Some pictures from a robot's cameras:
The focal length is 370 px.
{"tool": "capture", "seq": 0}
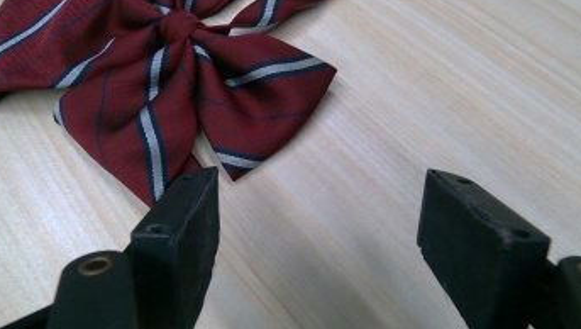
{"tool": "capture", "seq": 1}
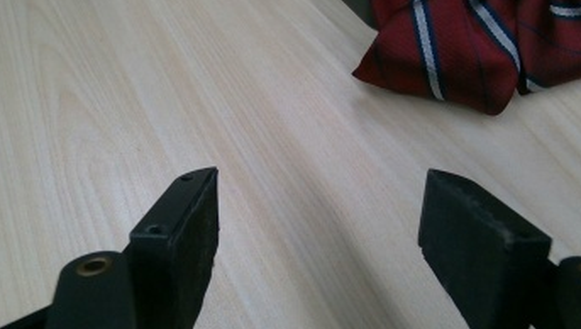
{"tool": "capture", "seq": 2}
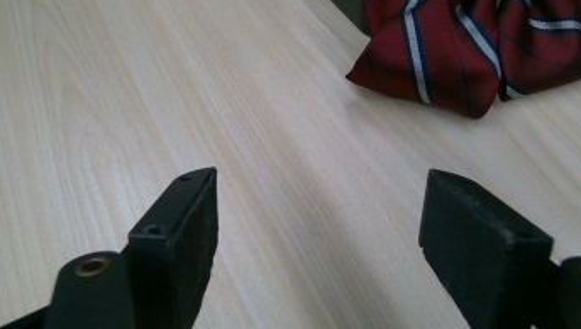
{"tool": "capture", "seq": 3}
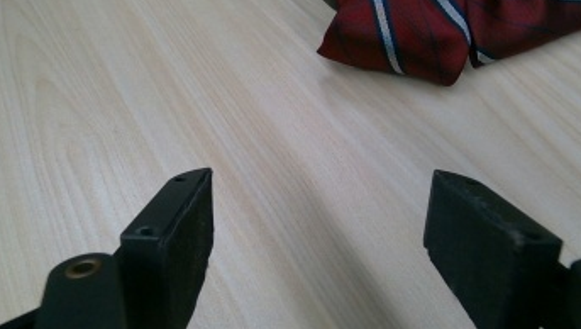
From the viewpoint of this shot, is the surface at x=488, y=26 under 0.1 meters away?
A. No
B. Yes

A. No

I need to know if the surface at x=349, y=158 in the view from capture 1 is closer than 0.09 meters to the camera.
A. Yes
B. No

B. No

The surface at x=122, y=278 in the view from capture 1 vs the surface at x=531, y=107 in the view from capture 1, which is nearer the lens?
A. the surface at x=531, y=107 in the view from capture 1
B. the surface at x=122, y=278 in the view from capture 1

B. the surface at x=122, y=278 in the view from capture 1

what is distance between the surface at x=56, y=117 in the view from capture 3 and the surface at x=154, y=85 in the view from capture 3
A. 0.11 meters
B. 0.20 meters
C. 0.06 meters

C. 0.06 meters

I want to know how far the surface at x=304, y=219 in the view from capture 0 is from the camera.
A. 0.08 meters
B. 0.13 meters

B. 0.13 meters

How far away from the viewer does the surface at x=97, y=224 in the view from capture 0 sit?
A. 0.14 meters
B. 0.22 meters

A. 0.14 meters

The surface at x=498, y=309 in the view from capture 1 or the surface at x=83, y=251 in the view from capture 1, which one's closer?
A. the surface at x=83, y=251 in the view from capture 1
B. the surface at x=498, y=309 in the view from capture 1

B. the surface at x=498, y=309 in the view from capture 1

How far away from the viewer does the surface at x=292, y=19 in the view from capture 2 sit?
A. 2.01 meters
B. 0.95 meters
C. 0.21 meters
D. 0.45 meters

C. 0.21 meters

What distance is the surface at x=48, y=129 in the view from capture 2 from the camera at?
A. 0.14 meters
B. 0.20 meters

B. 0.20 meters

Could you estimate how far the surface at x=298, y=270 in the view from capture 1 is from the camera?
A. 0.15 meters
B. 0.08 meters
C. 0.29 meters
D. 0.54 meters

A. 0.15 meters

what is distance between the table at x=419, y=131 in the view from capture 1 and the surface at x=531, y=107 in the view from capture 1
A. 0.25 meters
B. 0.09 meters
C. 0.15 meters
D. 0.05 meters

D. 0.05 meters

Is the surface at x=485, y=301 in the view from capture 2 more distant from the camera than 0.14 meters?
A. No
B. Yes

A. No

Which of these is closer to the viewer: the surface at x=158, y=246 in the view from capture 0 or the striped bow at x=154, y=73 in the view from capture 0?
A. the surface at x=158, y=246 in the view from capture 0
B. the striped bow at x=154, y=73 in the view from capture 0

A. the surface at x=158, y=246 in the view from capture 0

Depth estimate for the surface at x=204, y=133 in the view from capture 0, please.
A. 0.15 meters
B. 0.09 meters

A. 0.15 meters

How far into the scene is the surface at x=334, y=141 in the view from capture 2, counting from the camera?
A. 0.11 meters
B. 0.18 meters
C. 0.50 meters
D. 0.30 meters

B. 0.18 meters

